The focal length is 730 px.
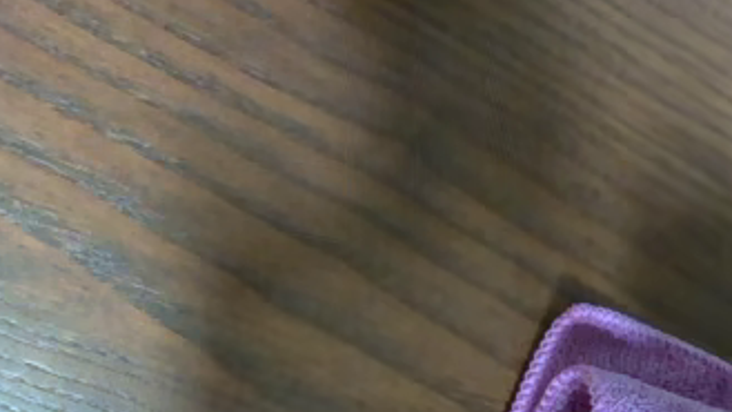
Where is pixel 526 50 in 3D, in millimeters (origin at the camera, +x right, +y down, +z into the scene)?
(42, -41, 196)

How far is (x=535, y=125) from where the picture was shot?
7.63 inches

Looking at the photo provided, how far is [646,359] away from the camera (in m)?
0.192

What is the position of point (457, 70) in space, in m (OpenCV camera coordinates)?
(0.023, -0.034, 0.189)

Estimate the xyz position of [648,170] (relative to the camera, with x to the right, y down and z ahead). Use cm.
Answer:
(7.8, -0.9, 20.2)

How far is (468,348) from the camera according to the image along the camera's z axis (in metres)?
0.181

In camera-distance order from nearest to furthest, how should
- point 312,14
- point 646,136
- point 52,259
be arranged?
point 52,259
point 312,14
point 646,136

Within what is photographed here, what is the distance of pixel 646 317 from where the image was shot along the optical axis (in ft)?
0.645

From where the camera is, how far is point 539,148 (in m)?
0.194

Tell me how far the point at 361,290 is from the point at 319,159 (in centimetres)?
3.3

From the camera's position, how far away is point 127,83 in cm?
16.6

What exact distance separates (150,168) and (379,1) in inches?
2.77

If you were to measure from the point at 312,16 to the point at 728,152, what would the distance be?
12.4cm

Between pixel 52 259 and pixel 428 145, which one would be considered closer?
pixel 52 259

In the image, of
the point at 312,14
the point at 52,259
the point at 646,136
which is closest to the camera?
the point at 52,259

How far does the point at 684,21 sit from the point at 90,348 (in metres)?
0.181

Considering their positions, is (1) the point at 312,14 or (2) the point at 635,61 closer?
(1) the point at 312,14

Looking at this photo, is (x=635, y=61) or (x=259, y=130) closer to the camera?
(x=259, y=130)

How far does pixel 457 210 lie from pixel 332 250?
34mm

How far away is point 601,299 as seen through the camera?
0.194m

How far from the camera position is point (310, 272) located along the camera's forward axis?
0.565 ft

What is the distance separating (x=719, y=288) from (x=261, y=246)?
0.130 m

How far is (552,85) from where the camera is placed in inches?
7.75
